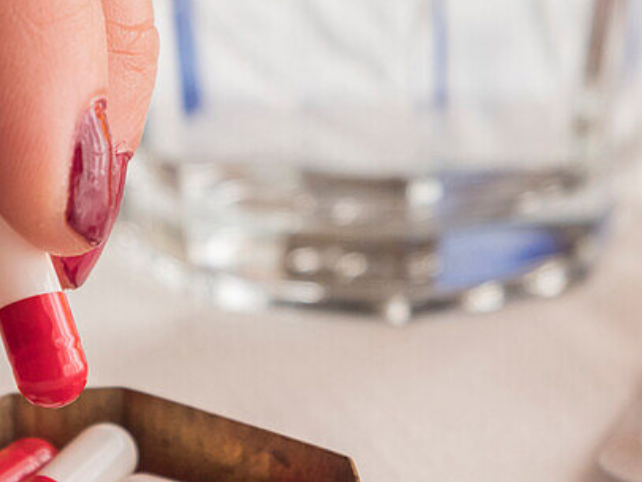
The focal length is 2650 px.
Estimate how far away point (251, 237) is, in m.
0.288
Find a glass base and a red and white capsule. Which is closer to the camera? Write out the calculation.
Glass base: pixel (363, 235), depth ≈ 28.4 cm
Red and white capsule: pixel (27, 306), depth ≈ 20.5 cm
Compare the depths: 20.5 < 28.4
Answer: red and white capsule
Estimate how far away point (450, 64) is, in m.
0.284
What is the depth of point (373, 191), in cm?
28.8
